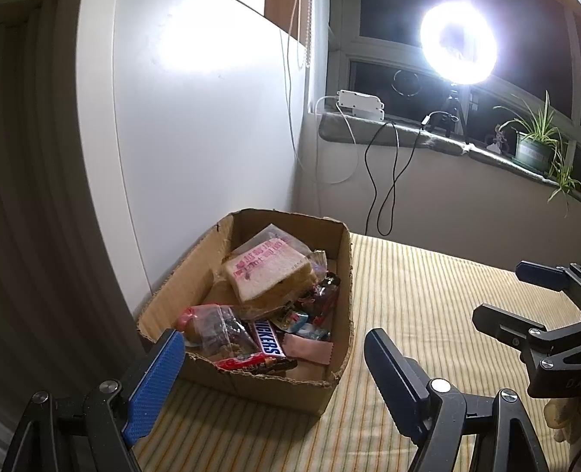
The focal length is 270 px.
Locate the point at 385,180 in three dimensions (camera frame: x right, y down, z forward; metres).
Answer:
(0.269, -0.159, 0.708)

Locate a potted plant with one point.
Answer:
(534, 144)

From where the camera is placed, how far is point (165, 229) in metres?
0.256

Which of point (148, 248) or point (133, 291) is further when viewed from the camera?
point (148, 248)

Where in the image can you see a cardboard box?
(336, 275)

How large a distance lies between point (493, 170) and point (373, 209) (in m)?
0.401

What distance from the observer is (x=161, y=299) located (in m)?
0.219

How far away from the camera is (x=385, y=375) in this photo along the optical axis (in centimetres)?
8.2

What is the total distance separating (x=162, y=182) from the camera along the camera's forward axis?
238 mm

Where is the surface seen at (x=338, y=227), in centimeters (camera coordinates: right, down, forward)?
(6.7, -1.2, 36.9)

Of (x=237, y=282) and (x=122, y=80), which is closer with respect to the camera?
(x=122, y=80)

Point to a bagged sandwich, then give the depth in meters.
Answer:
(269, 271), 0.261 meters

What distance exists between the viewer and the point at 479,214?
25.45 inches

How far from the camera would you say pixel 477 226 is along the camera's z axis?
2.172ft

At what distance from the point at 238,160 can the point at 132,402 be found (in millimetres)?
376

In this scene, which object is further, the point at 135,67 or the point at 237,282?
the point at 237,282

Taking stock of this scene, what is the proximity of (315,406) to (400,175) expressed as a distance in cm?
66.0

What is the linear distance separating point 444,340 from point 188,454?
29.7 cm

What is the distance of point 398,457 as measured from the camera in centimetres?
14.6

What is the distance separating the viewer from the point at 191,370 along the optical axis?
175 mm
